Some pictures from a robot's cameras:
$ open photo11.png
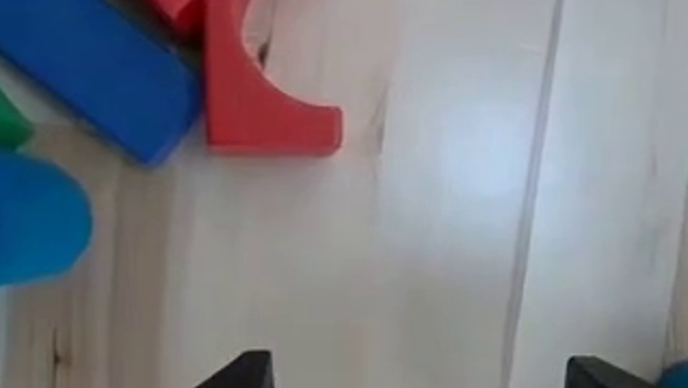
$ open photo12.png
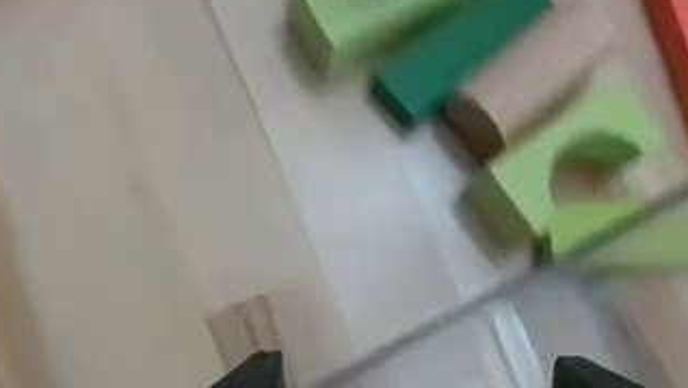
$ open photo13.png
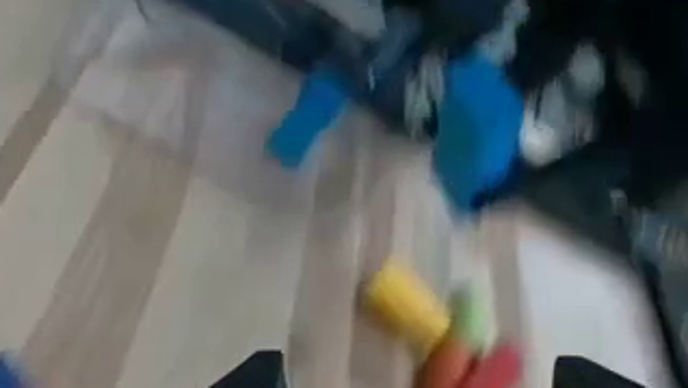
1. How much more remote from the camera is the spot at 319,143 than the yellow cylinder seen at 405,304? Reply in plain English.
I'd say 0.105 m.
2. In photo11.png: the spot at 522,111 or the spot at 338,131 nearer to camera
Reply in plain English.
The spot at 338,131, I think.
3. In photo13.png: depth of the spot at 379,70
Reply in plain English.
About 0.627 m from the camera.
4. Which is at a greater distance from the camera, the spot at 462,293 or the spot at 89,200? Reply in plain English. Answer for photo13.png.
That's the spot at 462,293.
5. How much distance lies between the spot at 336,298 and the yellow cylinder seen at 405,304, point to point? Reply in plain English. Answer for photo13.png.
0.047 m or so.
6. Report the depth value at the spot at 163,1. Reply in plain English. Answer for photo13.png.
The camera is 0.585 m from the spot at 163,1.
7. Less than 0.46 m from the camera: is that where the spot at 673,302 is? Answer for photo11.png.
Yes
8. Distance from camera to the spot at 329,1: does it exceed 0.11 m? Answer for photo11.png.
Yes
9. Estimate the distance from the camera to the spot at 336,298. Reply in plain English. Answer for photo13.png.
I'd say 0.477 m.
